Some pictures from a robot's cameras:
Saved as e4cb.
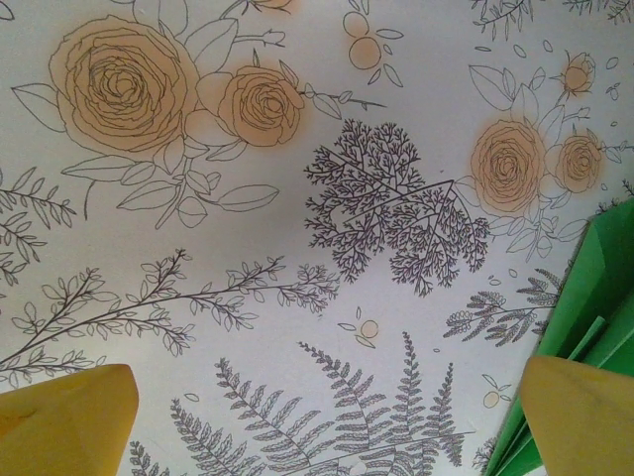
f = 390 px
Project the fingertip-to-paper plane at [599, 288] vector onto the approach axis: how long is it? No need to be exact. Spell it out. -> Eighty-four millimetres
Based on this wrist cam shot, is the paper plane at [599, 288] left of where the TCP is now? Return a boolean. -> False
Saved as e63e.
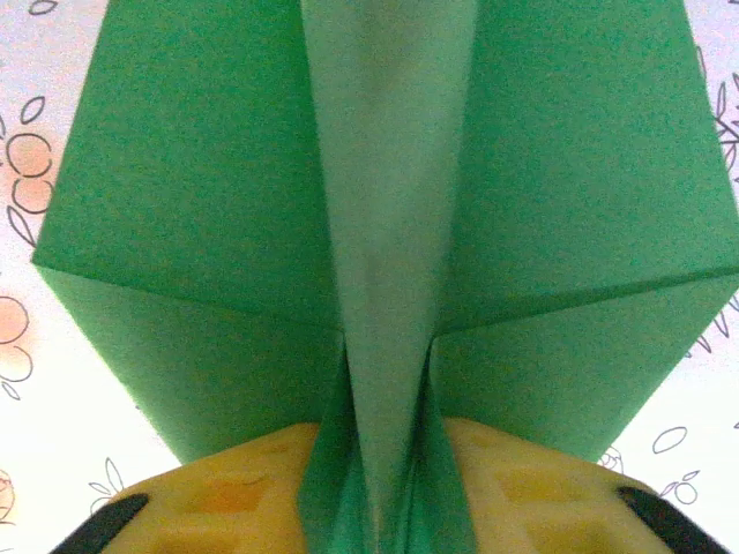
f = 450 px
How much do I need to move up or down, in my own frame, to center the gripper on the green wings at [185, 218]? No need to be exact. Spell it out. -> Up: forty-five millimetres
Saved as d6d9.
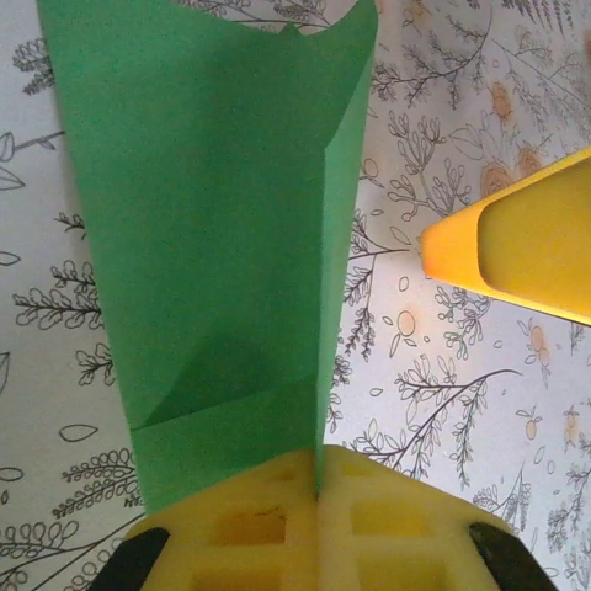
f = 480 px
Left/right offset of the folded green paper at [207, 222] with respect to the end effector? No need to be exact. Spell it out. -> Left: twenty-seven millimetres
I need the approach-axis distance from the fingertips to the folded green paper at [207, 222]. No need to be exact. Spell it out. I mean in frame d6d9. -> Forty-three millimetres
